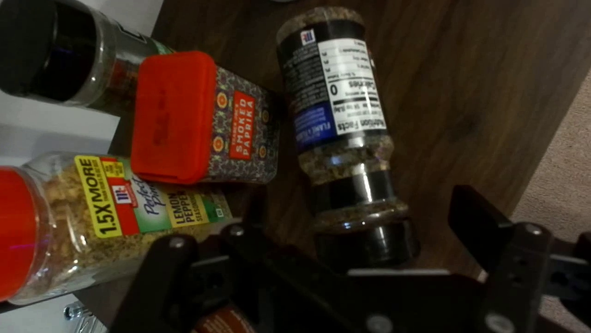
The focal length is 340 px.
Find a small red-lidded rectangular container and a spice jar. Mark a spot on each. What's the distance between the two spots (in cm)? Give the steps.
Small red-lidded rectangular container: pixel (206, 140), depth ≈ 16.4 cm
Spice jar: pixel (85, 215), depth ≈ 14.7 cm
Difference across the image ≈ 5.9 cm
Depth difference = 16.4 - 14.7 = 1.7 cm
Total distance = sqrt(difference across the image^2 + depth difference^2) = sqrt(5.9^2 + 1.7^2) = 6.1 cm
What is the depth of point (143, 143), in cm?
17.4
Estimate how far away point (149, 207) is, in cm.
17.7
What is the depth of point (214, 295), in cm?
11.5
